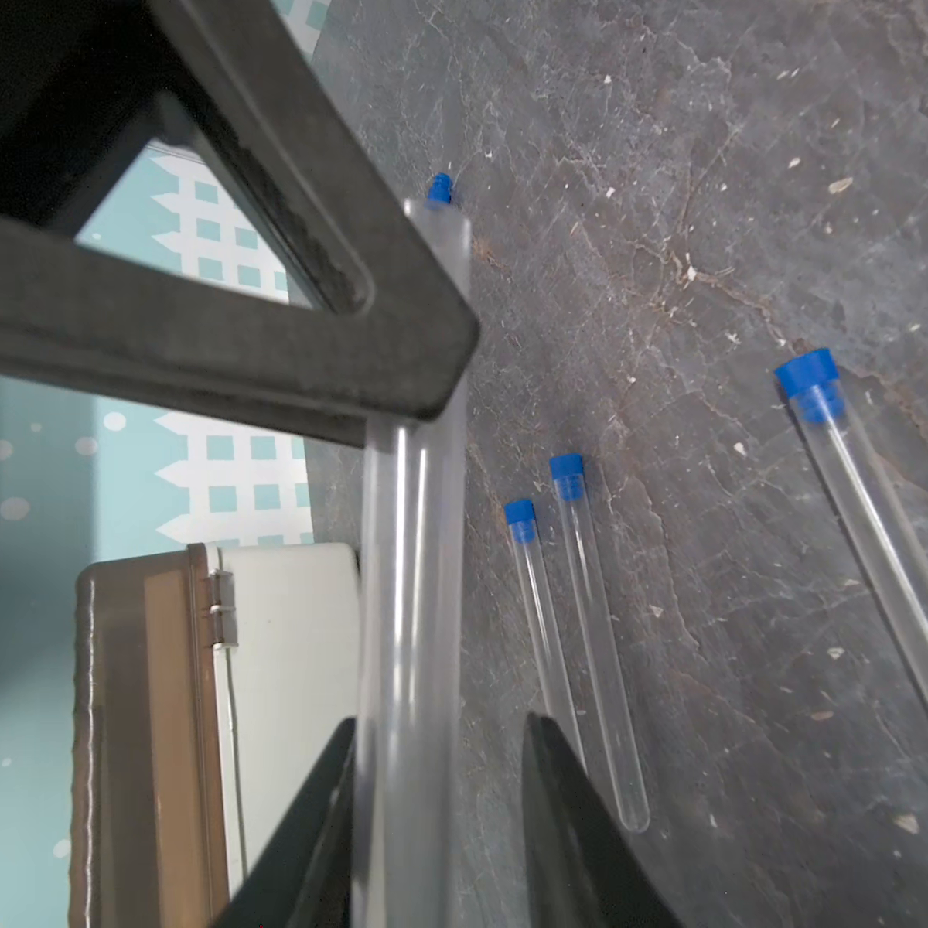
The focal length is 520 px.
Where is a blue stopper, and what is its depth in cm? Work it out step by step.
Position in the image: (810, 375)
Endpoints: (799, 356), (827, 420)
Size in the image = sqrt((827 - 799)^2 + (420 - 356)^2) = 70 px
Physical size ≈ 2.2 cm
Distance = focal length * physical size / size in the image = 520 * 2.2 / 70 = 16.3 cm
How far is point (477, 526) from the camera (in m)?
0.339
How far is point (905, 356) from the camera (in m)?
0.159
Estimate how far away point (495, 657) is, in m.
0.321
